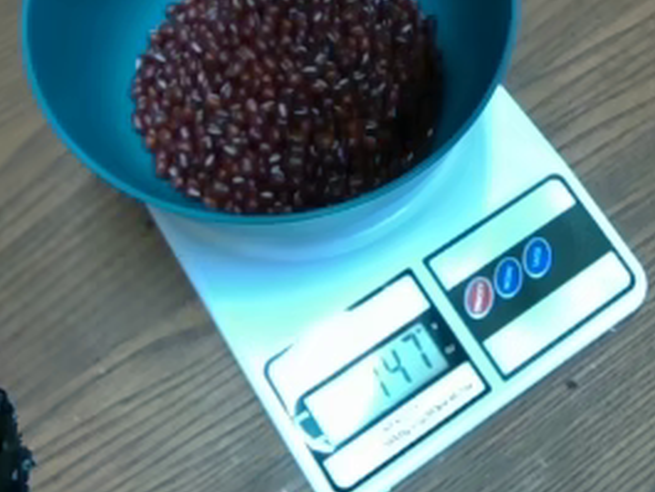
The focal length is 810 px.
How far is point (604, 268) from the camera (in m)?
0.321
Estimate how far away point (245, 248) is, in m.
0.312
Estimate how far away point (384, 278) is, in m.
0.314
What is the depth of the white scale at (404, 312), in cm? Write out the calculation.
Physical span: about 15.1 cm
Edge pixels: (244, 369), (570, 173)
Span in the image = sqrt((570 - 244)^2 + (369 - 173)^2) = 380 px
Depth = focal length * physical span / span in the image = 810 * 15.1 / 380 = 32.2 cm
